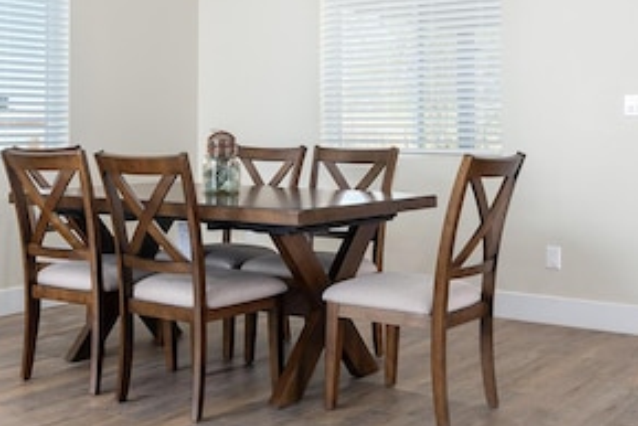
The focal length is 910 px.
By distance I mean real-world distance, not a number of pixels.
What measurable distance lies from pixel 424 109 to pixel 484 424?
2.56 metres

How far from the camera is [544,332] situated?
15.9 ft

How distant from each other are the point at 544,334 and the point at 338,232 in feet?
5.11

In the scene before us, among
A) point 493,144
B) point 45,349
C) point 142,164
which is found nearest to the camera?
point 142,164

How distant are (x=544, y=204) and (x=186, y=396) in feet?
7.90

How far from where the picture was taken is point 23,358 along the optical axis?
381cm

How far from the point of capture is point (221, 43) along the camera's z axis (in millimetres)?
6270

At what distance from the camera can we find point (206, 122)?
6.38 m

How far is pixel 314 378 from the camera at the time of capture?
12.6ft

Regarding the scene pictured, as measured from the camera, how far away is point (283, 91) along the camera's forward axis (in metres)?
6.03

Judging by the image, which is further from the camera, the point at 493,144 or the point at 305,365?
the point at 493,144

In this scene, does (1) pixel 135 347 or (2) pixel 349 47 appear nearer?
(1) pixel 135 347

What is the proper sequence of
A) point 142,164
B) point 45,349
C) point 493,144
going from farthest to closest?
point 493,144
point 45,349
point 142,164

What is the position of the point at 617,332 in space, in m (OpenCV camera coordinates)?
(1.54, 0.61, 4.84)

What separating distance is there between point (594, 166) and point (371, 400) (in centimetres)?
208

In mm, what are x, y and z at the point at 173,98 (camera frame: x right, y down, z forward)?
(-1003, -791, 6182)

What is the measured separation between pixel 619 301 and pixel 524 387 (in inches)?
52.2

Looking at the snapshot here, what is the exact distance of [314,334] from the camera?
3.59 metres

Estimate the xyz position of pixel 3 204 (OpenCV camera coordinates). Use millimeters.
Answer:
(-1795, -51, 5111)

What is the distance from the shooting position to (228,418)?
332 cm

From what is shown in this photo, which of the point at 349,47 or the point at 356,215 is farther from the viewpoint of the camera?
the point at 349,47

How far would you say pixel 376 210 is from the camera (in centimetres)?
348

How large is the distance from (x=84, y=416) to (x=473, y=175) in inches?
64.4
